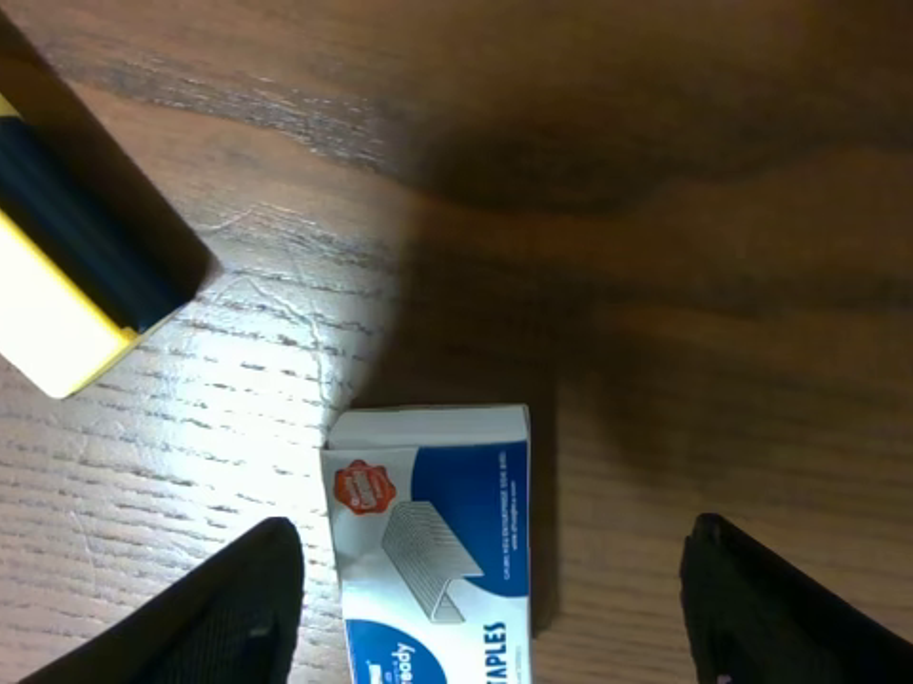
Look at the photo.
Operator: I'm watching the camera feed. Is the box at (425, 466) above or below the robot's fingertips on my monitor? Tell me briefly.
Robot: In the frame, the box at (425, 466) is above the robot's fingertips.
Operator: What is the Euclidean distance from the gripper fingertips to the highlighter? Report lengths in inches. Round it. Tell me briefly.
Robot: Looks like 3 in.
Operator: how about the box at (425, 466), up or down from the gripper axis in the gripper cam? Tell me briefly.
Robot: Up, toward the box.
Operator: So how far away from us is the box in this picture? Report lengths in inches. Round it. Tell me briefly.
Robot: 4 in, roughly.
